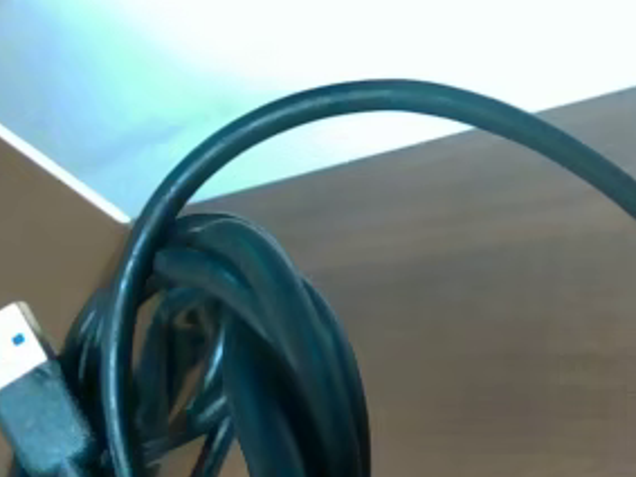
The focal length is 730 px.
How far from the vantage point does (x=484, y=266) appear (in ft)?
2.044

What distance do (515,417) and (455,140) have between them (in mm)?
325

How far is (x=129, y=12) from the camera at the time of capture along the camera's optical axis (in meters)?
0.769

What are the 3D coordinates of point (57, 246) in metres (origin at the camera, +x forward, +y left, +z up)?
(1.111, 0.391, -0.013)

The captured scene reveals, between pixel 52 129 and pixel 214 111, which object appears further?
pixel 52 129

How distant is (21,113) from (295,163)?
39.8cm

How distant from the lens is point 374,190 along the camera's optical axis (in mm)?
792

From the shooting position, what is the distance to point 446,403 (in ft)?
1.855

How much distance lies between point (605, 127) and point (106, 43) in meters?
0.533

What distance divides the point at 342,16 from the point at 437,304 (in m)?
0.273

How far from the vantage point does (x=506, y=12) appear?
24.11 inches

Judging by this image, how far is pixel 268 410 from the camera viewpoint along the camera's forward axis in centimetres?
8.9

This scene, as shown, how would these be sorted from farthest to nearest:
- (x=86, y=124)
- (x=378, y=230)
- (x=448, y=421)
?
1. (x=86, y=124)
2. (x=378, y=230)
3. (x=448, y=421)

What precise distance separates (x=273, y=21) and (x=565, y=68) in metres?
0.273

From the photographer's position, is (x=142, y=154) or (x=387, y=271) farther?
(x=142, y=154)

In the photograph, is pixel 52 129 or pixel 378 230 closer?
pixel 378 230

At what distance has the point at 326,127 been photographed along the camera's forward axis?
0.823m

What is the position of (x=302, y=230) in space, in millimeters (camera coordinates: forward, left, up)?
(843, 17, 8)

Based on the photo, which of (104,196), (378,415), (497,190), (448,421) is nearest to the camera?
(448,421)

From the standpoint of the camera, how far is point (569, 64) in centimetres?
63.2

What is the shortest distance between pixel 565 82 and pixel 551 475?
0.352 meters

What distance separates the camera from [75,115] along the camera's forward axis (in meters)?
0.973

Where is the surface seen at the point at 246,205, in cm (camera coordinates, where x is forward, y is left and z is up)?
(96.0, 9.2, 4.1)
